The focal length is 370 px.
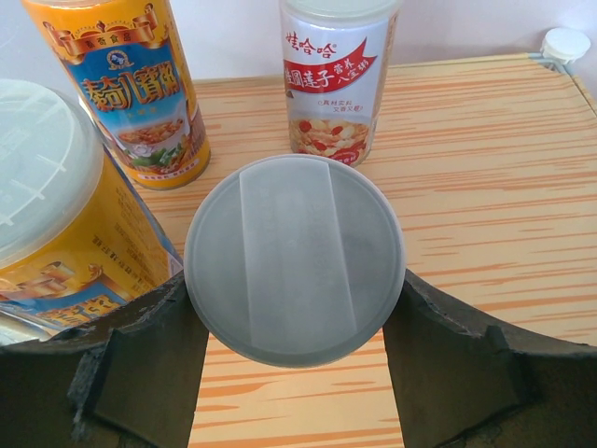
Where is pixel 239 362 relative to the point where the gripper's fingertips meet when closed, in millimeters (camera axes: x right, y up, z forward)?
(-34, -62, 57)

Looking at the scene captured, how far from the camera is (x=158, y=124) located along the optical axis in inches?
8.55

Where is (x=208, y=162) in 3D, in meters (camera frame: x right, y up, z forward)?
(-0.071, 0.046, 0.277)

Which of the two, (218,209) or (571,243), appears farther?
(571,243)

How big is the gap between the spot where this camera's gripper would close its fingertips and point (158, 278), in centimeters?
6.5

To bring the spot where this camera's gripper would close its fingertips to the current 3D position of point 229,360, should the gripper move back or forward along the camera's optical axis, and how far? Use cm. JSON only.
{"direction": "forward", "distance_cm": 5.8}

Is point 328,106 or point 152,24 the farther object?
point 328,106

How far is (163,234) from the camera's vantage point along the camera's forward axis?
0.613ft

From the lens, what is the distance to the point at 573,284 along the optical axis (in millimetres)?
220

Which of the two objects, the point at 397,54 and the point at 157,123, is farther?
the point at 397,54

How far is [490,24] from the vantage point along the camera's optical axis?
1.117ft

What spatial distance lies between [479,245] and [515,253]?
0.022 metres

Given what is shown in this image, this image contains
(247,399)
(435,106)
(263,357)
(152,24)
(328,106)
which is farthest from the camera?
(435,106)

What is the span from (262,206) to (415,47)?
36.2 cm

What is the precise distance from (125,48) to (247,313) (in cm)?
14.9

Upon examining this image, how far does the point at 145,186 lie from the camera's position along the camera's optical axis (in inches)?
10.30

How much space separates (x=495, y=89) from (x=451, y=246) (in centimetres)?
16.3

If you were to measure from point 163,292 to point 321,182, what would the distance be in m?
0.057

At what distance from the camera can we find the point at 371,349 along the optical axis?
208 millimetres

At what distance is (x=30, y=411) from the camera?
0.161ft

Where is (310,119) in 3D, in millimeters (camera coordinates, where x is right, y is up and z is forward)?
(6, 66, 232)

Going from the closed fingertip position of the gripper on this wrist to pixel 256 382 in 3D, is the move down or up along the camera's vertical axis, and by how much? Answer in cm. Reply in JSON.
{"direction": "down", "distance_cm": 7.1}

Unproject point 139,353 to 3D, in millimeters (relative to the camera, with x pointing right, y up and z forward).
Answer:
(-33, -26, 74)

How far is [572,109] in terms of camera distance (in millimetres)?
292

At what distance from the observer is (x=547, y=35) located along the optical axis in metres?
0.318

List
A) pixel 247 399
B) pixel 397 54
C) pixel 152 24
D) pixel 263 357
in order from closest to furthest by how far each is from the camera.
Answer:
pixel 263 357 < pixel 152 24 < pixel 247 399 < pixel 397 54

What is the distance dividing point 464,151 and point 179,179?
213 millimetres
